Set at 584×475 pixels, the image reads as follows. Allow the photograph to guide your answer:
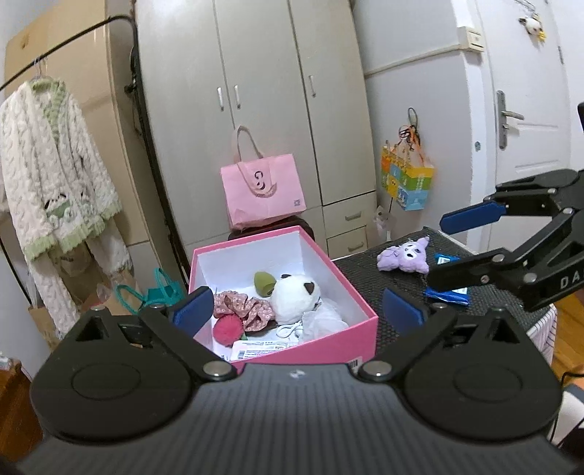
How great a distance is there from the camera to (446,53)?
0.71 m

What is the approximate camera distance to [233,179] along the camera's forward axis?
107.9 cm

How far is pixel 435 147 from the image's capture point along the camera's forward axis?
0.94 meters

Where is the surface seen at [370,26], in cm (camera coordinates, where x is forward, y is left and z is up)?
(105.2, -37.2, 98.7)

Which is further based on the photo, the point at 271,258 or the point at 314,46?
the point at 314,46

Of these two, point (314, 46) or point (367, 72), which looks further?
point (367, 72)

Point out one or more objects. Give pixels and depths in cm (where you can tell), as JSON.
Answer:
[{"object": "red pompom", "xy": [227, 329], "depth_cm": 36.7}, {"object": "wardrobe", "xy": [255, 73], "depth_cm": 104.1}, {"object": "white plush", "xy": [295, 300], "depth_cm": 39.3}, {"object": "black mesh table", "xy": [364, 278]}, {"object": "colourful bag", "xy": [406, 179], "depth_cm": 101.4}, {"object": "purple plush", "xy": [403, 256], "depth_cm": 49.4}]

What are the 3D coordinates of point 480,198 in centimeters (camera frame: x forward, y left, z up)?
(83.8, -68.5, 9.8)

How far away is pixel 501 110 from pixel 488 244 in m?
0.55

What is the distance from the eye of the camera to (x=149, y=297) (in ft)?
3.52

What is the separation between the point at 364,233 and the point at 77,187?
4.701 ft

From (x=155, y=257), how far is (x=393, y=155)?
1211mm

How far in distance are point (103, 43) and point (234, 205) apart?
1.03m

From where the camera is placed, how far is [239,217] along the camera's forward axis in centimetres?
106.7

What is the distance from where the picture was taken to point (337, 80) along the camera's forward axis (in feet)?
3.87

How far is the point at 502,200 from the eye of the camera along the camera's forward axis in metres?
0.17

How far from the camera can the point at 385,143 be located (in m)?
1.18

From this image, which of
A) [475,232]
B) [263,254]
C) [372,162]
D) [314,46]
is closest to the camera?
[263,254]
